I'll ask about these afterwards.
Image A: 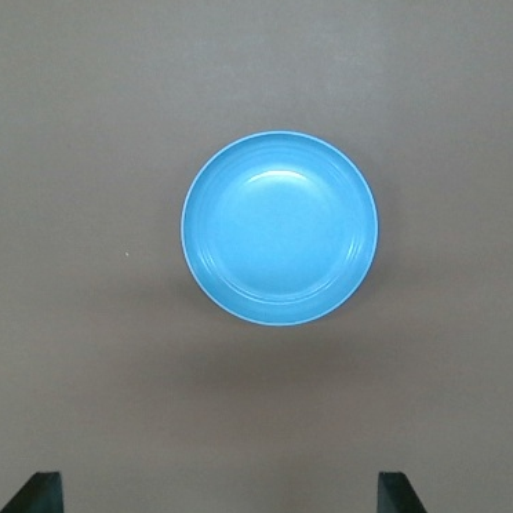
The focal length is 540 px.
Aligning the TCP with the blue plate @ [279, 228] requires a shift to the right.
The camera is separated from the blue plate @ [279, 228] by 556 millimeters.
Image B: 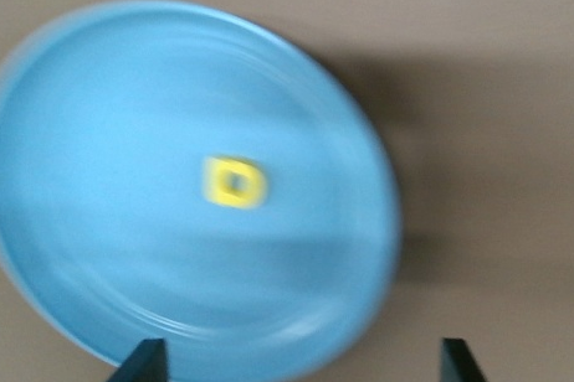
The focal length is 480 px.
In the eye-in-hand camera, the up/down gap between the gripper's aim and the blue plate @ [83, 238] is 18 millimeters up.
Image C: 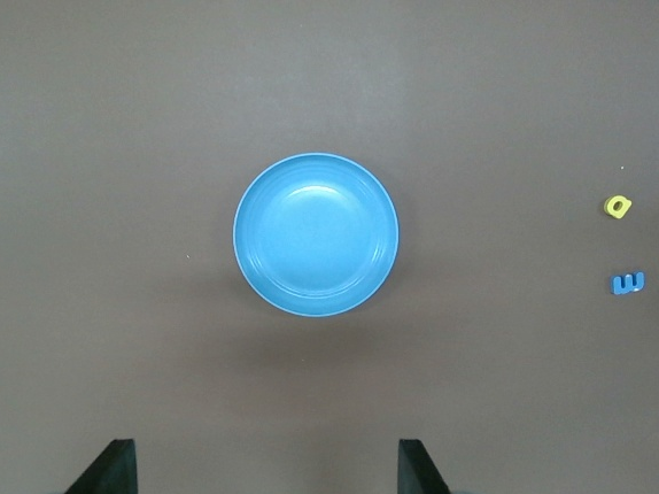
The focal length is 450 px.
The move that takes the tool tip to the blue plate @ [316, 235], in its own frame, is 34 millimeters right, 83 millimeters up and 395 millimeters forward.
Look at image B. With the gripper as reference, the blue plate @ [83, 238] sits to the left.
